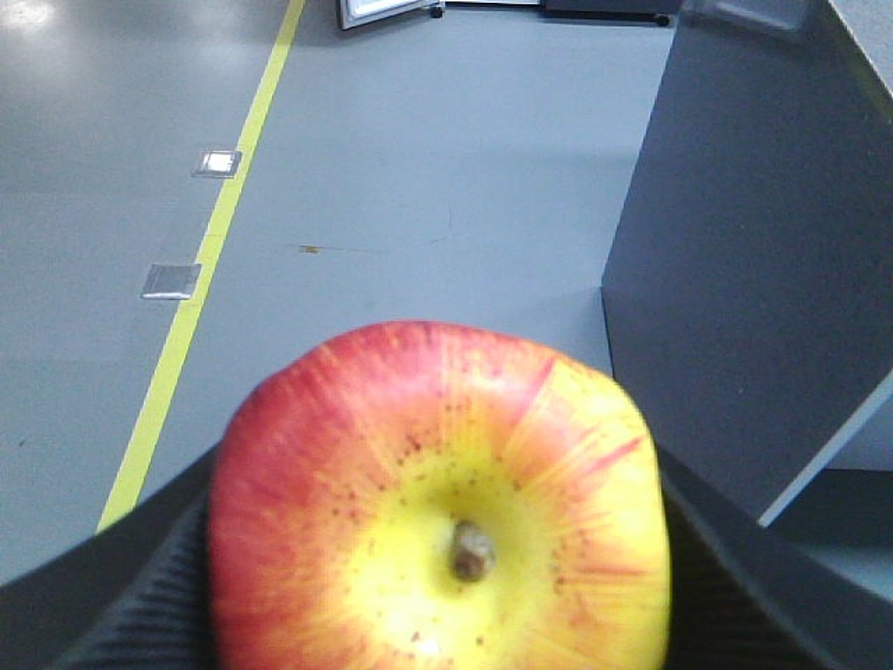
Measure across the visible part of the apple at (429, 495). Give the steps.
Physical size ≈ 6.0 cm
Edges: (211, 495), (660, 495)
Apparent size = 660 − 211 = 449 px
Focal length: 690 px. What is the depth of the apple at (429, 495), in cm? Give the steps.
Distance = focal length × physical size / apparent size = 690 × 6.0 / 449 = 9.2 cm
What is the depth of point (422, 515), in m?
0.09
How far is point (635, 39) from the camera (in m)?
2.41
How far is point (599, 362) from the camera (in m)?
1.52
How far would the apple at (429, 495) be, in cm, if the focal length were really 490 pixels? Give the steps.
Distance = focal length × physical size / apparent size = 490 × 6.0 / 449 = 6.5 cm
